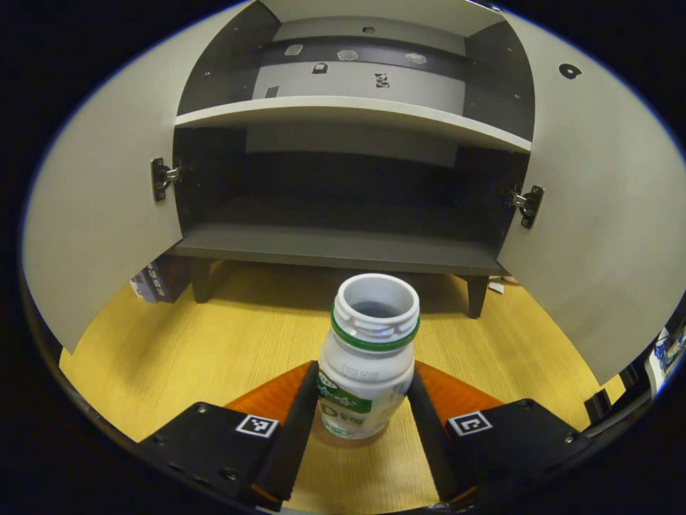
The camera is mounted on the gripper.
1. So how much further back is the point at (x=517, y=296) than the point at (x=260, y=239), then in millimetres?
Around 99mm.
2. Which is closer to the camera if you compare the bottle seen at (x=366, y=361) and the cabinet seen at (x=342, y=247)?
The bottle.
3. is the camera less than 300mm away from the point at (x=236, y=165)
No.
